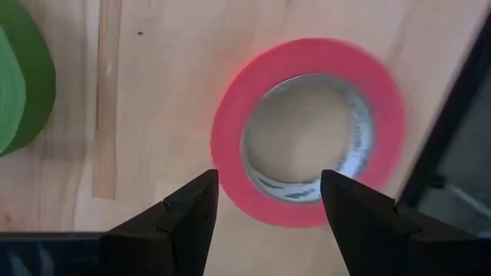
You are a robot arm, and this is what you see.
how to center the jaws on the green tape roll? left or right, up or down, how much
Reply in plain English.

You point straight at the green tape roll after moving 0.132m left and 0.039m up.

What forward advance puts the fingertips level with the green tape roll? Reply in plain English.

Along the gripper's pointing direction, the green tape roll lies ahead of the fingertips by 0.042m.

